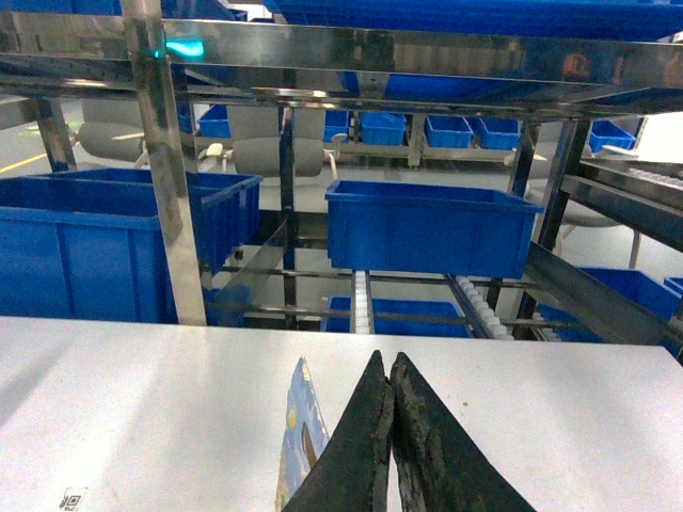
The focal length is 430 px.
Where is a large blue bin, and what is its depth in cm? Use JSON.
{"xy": [385, 226], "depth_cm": 93.7}
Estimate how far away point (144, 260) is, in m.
0.59
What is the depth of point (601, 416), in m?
0.45
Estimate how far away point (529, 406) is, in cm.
46.1
